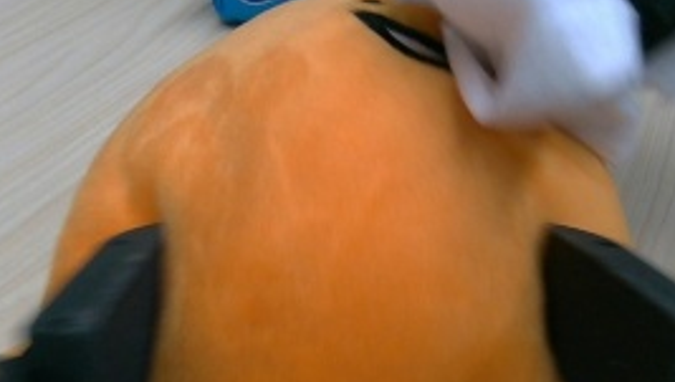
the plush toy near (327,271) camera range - 8.0 centimeters
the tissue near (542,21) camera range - 7.3 centimeters
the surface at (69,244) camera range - 8.8 centimeters
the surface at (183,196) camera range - 8.6 centimeters
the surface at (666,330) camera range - 6.8 centimeters
